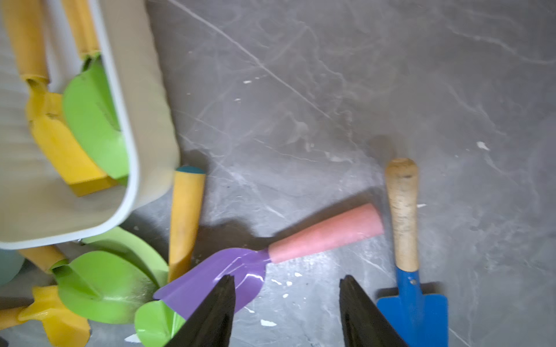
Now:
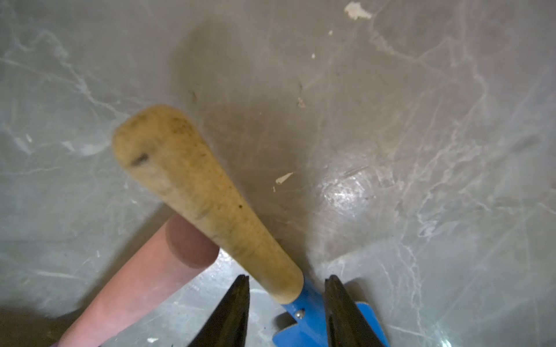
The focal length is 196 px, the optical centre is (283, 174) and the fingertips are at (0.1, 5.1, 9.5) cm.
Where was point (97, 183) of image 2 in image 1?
[328, 174]
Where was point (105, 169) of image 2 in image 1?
[336, 170]
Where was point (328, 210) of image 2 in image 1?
[437, 231]
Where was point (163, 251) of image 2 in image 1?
[373, 216]
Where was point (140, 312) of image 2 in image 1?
[338, 244]
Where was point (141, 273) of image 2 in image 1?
[354, 222]
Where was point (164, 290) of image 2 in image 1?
[360, 236]
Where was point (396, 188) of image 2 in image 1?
[478, 233]
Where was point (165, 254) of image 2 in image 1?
[374, 218]
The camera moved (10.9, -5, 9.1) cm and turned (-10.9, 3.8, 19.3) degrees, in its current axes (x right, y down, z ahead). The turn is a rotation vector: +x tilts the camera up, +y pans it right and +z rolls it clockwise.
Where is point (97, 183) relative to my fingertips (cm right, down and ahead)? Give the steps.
Match in image 1: (328, 174)
Lens distortion: small
Corrected for the turn = (328, 174) rotated by (10.9, -3.8, -19.3) degrees = (307, 124)
Shift in x = 307 - 97 = 210 px
Pixels from centre = 307 - 283 = 24 px
Depth = (focal length · move right - pixels from centre · move ahead) / shift = (196 · 10.9 - 24 · 9.1) / 210 = (2136.4 - 218.4) / 210 = 1918 / 210 = 9.1 cm
Right of the camera = (x - centre x) · depth / focal length = (97 - 283) · 9.1 / 196 = -8.6 cm
Down from the camera = (y - centre y) · depth / focal length = (183 - 174) · 9.1 / 196 = 0.4 cm
Offset = (right, down, depth) - fingertips = (-8.6, 0.4, 9.1) - (0.1, 5.1, 9.5) = (-8.7, -4.7, -0.4) cm
Is that point where the fingertips would close? no
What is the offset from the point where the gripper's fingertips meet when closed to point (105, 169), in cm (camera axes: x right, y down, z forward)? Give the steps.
Match in image 1: (336, 170)
Lens distortion: small
Corrected for the turn = (336, 170) rotated by (10.9, -3.8, -19.3) degrees = (313, 118)
Shift in x = 313 - 105 = 208 px
Pixels from centre = 313 - 283 = 30 px
Depth = (focal length · move right - pixels from centre · move ahead) / shift = (196 · 10.9 - 30 · 9.1) / 208 = (2136.4 - 273) / 208 = 1863.4 / 208 = 9.0 cm
Right of the camera = (x - centre x) · depth / focal length = (105 - 283) · 9.0 / 196 = -8.2 cm
Down from the camera = (y - centre y) · depth / focal length = (169 - 174) · 9.0 / 196 = -0.2 cm
Offset = (right, down, depth) - fingertips = (-8.2, -0.2, 9.0) - (0.1, 5.1, 9.5) = (-8.3, -5.3, -0.5) cm
Is that point where the fingertips would close? no
